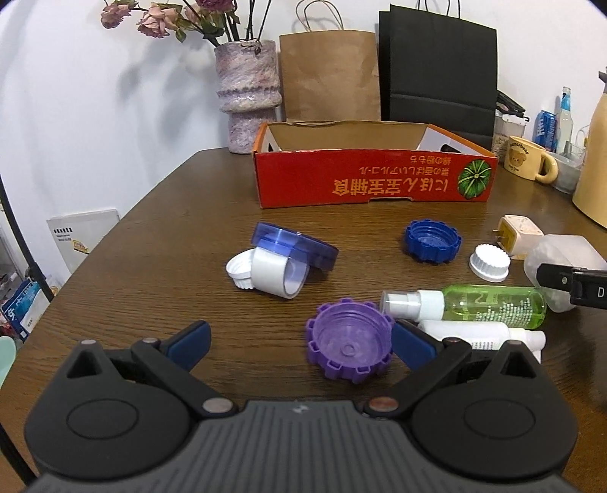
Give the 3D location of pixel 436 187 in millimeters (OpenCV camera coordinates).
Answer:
(174, -84, 330)

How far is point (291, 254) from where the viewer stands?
186 millimetres

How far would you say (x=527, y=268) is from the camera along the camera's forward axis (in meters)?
0.18

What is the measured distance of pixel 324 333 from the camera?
0.524ft

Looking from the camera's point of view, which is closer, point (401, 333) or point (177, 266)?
point (401, 333)

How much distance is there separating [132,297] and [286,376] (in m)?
0.16

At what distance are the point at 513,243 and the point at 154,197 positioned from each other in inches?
19.05

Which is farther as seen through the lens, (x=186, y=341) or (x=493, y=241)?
(x=493, y=241)

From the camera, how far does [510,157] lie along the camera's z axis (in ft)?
1.55

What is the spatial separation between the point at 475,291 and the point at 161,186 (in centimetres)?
47.4

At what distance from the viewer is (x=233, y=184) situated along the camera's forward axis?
0.41 meters

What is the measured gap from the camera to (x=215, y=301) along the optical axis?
21.1cm

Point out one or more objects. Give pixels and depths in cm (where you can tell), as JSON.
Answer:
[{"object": "white bottle", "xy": [478, 334], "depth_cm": 13.7}, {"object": "white ribbed cap", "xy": [489, 262], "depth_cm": 20.9}, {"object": "blue cap", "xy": [433, 241]}, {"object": "blue round lid", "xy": [300, 247], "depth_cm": 18.9}, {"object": "purple cap", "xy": [349, 349], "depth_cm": 15.1}, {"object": "brown table", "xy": [159, 266], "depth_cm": 25.2}]

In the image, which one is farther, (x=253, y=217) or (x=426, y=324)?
(x=253, y=217)

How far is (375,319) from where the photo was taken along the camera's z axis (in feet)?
0.55

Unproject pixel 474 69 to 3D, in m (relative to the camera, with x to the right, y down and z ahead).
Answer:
(0.358, -0.381, 0.413)

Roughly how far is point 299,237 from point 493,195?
1.201 feet

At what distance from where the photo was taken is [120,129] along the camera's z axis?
616 mm
